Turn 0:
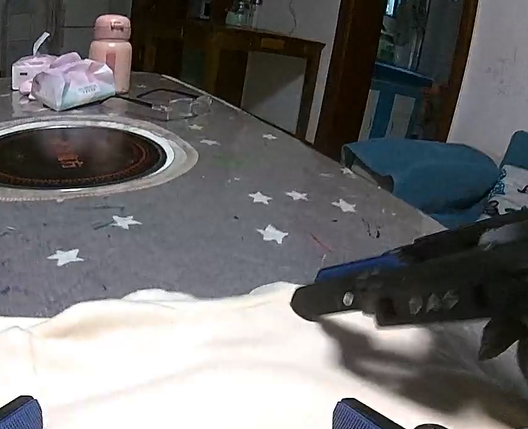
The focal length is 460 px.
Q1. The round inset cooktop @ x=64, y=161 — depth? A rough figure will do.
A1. The round inset cooktop @ x=64, y=161 has a depth from the camera of 18 inches.

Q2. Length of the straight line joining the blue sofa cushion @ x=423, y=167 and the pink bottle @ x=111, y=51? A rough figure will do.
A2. The blue sofa cushion @ x=423, y=167 and the pink bottle @ x=111, y=51 are 37 inches apart.

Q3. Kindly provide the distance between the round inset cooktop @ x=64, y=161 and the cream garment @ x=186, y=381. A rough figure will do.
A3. The real-world distance between the round inset cooktop @ x=64, y=161 and the cream garment @ x=186, y=381 is approximately 14 inches.

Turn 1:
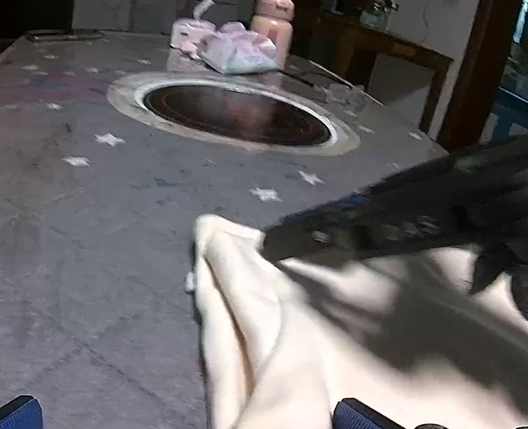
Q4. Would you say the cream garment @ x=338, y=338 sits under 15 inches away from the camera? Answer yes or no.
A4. Yes.

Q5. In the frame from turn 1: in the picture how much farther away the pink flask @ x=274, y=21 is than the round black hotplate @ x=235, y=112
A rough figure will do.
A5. Along the optical axis, the pink flask @ x=274, y=21 is offset behind the round black hotplate @ x=235, y=112 by 10 inches.

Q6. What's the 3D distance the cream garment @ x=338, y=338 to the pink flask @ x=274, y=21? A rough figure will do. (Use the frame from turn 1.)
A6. From the cream garment @ x=338, y=338 to the pink flask @ x=274, y=21 it is 29 inches.

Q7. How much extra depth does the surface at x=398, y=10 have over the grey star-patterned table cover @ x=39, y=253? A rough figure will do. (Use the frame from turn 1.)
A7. The surface at x=398, y=10 is farther from the camera than the grey star-patterned table cover @ x=39, y=253 by 103 inches.

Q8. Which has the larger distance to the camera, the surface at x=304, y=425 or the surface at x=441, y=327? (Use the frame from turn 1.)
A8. Out of the surface at x=304, y=425 and the surface at x=441, y=327, the one further from the camera is the surface at x=441, y=327.

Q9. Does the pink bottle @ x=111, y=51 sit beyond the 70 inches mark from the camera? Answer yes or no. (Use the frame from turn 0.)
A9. No.

